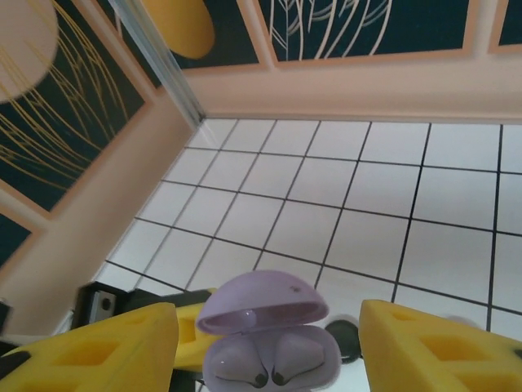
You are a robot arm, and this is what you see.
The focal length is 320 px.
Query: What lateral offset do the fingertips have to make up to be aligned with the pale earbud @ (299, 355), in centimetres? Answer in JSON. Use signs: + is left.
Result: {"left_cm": -1.1}
